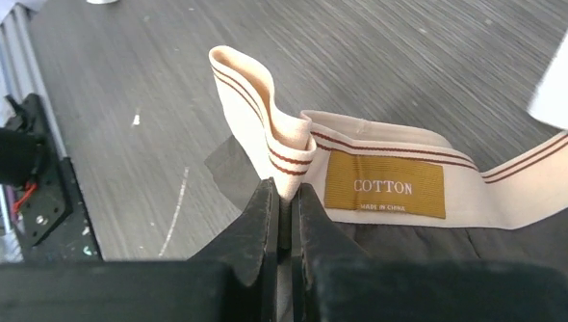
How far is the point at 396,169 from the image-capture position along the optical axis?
0.176 metres

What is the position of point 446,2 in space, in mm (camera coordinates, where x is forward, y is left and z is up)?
(282, -113, 111)

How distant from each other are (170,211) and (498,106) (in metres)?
0.275

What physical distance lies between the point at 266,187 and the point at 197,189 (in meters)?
0.246

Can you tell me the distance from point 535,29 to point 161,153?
1.047ft

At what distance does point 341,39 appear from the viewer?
0.321 meters

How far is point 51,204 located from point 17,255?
7.9cm

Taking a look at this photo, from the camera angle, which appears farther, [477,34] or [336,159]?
[477,34]

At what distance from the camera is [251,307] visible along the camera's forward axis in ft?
0.159

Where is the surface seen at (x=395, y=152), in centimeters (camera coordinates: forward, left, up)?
(17.7, -4.7, 0.4)

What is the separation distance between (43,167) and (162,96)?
0.180 meters

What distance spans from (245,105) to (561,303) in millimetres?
124

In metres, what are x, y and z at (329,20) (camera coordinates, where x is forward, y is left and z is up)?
(0.331, -0.037, 0.113)

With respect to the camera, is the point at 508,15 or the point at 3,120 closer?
the point at 508,15

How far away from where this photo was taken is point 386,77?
294 mm

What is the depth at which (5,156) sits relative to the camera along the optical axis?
0.451 m

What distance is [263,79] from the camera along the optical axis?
5.67 inches

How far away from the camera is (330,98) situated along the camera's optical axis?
1.031 feet

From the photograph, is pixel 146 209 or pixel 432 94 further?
pixel 146 209

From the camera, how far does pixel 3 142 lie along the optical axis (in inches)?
17.81

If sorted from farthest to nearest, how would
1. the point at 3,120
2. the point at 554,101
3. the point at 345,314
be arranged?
1. the point at 3,120
2. the point at 554,101
3. the point at 345,314

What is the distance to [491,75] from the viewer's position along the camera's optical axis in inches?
10.09

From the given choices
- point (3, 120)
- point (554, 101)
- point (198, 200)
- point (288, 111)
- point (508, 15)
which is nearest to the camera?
point (554, 101)
